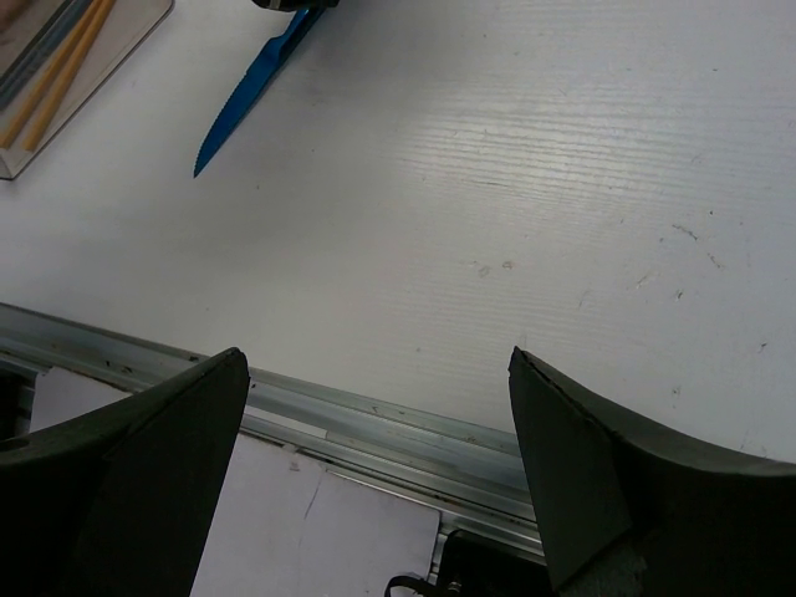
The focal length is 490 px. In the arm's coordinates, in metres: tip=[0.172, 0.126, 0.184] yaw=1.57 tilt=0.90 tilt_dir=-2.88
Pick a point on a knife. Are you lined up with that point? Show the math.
Knife: at (249, 93)
Spot straight below the gripper: (472, 323)
Gap right in the image ≈ -0.166 m
Gap up in the image ≈ 0.165 m
Image right, in the arm's axes = (cos(yaw), sin(yaw)) = (cos(1.57), sin(1.57)) = (0.001, 1.000)
Image up, in the arm's axes = (-sin(yaw), cos(yaw)) = (-1.000, 0.001)
Move = gap right · image right + gap up · image up = -0.166 · (0.001, 1.000) + 0.165 · (-1.000, 0.001) = (-0.165, -0.166) m
Target = tip + move = (0.172, 0.126) + (-0.165, -0.166) = (0.007, -0.040) m
Distance to move = √((-0.165)² + (-0.166)²) = 0.234 m
Lined up (within 0.02 m)? 0.234 ≥ 0.02, so no
